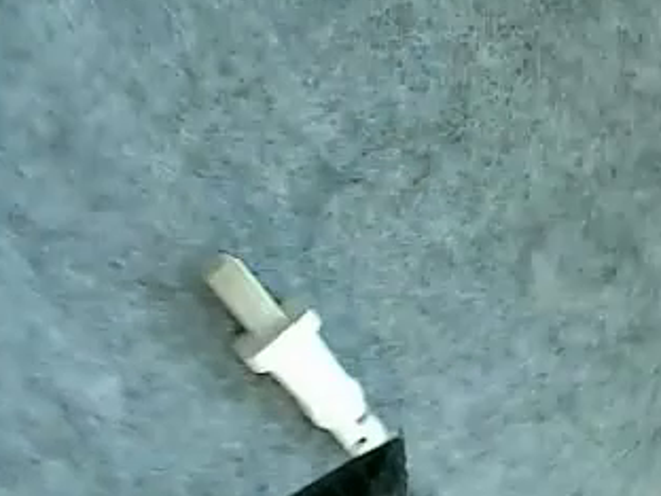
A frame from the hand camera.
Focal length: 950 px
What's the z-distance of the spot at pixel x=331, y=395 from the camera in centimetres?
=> Maybe 18.2 cm.
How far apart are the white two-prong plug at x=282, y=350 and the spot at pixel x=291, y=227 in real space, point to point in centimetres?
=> Straight line: 2.4 cm.
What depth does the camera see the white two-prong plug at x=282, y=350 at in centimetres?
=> The white two-prong plug at x=282, y=350 sits about 18.0 cm away.
